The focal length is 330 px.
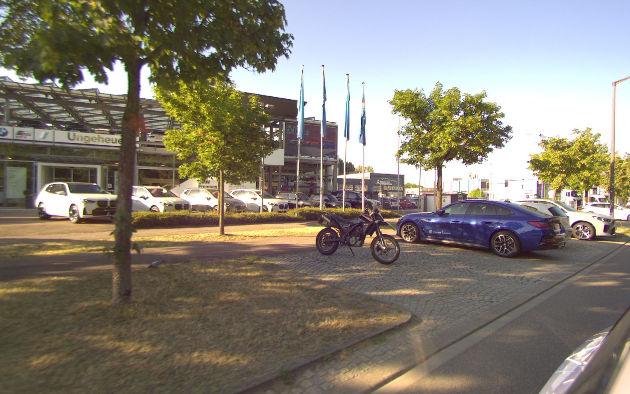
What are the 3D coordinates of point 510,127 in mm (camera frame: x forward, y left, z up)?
(18720, -11002, 3763)

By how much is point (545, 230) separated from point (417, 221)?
3.42 m

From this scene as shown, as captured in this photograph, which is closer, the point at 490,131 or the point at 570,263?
the point at 570,263

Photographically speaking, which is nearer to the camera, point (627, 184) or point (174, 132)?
point (174, 132)

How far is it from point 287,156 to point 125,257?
67.2 feet

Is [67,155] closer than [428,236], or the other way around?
[428,236]

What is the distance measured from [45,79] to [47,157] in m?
23.4

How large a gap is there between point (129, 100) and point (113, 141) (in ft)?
76.8

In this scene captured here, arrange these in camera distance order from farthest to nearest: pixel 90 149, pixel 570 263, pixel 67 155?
pixel 90 149, pixel 67 155, pixel 570 263

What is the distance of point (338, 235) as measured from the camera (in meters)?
7.93

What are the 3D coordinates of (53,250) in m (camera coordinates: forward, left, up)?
(7.55, 6.01, -1.18)

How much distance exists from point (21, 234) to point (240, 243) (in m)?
6.71

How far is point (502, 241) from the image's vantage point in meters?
8.80

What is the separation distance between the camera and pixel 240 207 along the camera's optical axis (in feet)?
58.5

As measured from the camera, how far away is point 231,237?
10.6 m

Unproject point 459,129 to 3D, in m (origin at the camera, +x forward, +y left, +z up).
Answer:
(19.47, -8.45, 3.78)

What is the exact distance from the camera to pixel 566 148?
1841 cm

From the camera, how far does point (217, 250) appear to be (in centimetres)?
806

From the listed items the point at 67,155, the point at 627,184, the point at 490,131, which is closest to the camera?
the point at 490,131

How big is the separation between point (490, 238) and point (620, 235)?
1025 centimetres

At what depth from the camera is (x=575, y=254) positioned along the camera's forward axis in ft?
30.6

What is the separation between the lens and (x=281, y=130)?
88.6ft

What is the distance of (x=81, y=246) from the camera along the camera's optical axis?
8261mm
